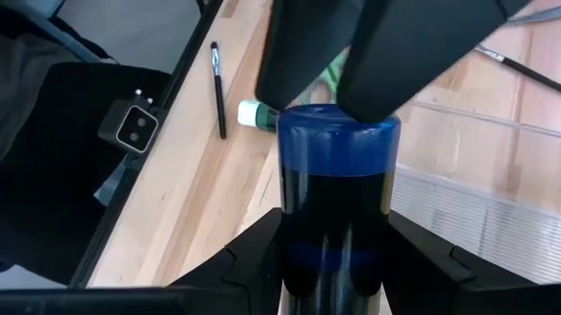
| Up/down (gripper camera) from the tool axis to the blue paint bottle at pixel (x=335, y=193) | up |
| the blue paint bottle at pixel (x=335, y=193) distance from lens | 7 centimeters |
